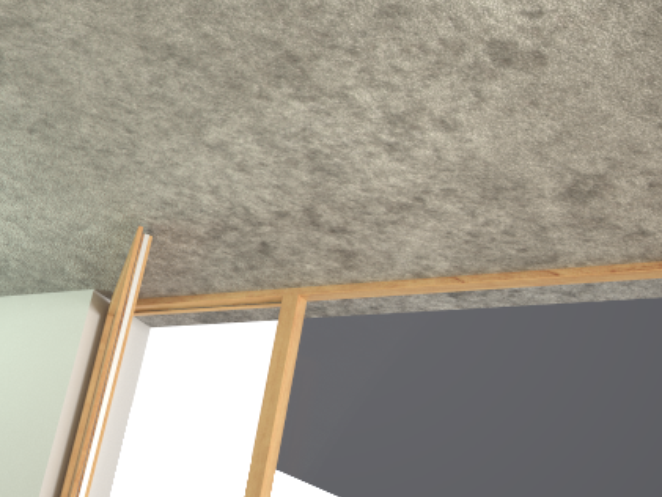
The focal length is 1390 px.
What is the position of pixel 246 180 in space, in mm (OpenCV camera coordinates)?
(-304, -245, 4977)

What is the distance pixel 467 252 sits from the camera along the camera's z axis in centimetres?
522

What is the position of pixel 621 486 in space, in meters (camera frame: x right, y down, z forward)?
(0.97, 0.79, 4.76)

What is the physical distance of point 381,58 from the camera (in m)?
4.10

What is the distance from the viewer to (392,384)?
5.39 meters

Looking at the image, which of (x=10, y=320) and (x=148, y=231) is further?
(x=10, y=320)

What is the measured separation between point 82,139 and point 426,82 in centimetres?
138

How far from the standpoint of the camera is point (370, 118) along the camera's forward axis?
4428mm

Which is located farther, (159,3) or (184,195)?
(184,195)

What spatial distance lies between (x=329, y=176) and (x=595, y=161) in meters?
0.93

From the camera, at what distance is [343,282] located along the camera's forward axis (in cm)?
567

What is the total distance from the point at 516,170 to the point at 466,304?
3.04 ft

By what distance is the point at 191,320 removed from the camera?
637 cm

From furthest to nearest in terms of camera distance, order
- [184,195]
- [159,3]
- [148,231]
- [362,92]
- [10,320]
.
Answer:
[10,320]
[148,231]
[184,195]
[362,92]
[159,3]

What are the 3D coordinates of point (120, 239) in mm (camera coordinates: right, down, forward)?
(-858, -36, 5662)

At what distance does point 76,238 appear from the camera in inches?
225

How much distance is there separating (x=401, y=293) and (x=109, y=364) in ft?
3.87

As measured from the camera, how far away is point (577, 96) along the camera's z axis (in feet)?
13.5

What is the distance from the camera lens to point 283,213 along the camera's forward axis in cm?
518

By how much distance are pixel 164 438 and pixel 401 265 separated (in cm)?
1725

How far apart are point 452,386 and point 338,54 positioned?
5.35ft

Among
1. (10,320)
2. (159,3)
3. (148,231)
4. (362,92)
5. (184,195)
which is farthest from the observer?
(10,320)
